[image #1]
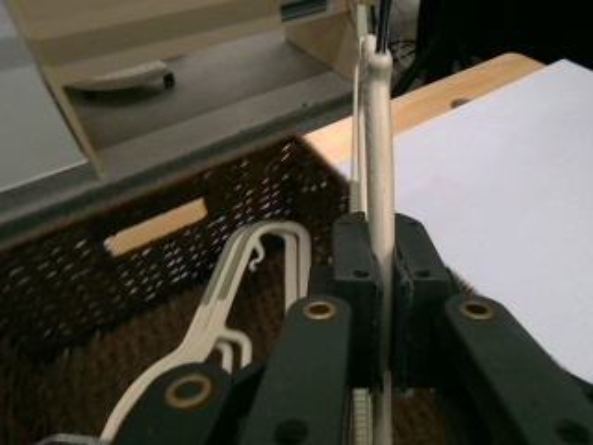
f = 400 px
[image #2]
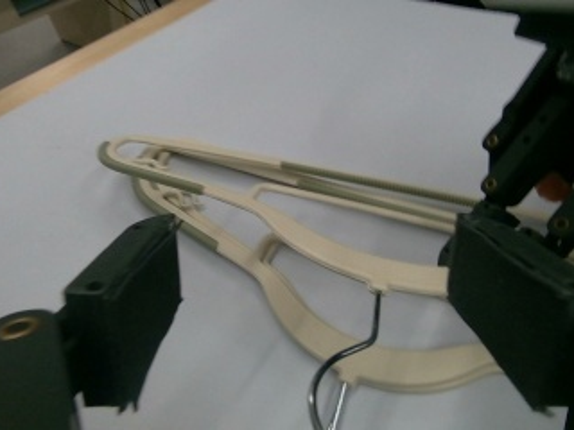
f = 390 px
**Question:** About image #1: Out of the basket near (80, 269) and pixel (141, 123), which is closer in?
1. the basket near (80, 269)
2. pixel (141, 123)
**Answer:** 1

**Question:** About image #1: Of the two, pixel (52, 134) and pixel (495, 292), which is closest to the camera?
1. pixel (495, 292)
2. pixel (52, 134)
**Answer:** 1

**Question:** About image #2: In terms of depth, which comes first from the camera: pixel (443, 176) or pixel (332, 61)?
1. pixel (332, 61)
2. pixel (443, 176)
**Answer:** 2

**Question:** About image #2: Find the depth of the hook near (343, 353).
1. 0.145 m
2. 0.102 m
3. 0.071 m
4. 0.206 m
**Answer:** 4

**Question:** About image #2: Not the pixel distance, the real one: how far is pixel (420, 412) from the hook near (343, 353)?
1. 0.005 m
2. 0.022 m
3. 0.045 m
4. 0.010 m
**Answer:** 3

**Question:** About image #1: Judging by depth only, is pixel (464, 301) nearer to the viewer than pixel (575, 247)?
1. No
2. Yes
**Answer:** 2

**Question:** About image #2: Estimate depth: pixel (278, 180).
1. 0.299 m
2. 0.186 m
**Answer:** 1

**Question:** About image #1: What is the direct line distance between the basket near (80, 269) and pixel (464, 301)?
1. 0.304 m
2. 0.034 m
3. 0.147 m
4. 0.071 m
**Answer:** 1

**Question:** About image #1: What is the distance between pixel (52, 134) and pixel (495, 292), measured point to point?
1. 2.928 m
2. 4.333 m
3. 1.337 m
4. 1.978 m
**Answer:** 3

